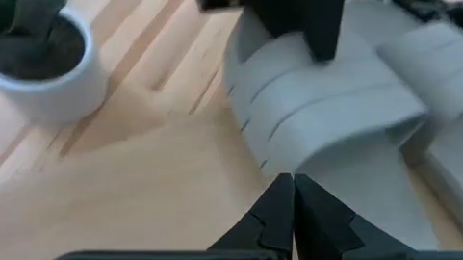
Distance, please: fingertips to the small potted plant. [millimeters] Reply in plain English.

The small potted plant is 279 millimeters away.

